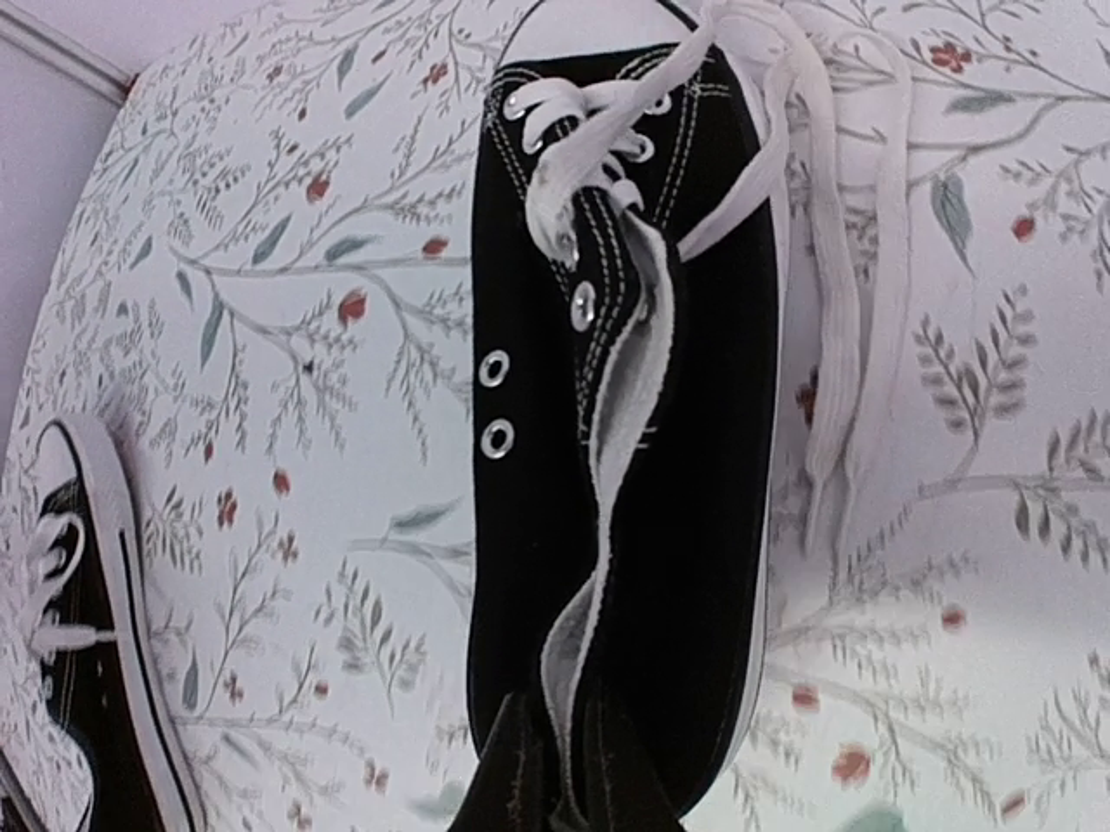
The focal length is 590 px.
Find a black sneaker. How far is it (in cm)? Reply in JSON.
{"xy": [626, 295], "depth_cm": 10.0}
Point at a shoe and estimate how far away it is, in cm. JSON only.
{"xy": [82, 623], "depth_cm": 20.7}
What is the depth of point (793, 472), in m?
0.147
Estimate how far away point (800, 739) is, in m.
0.132
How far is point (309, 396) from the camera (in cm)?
21.9
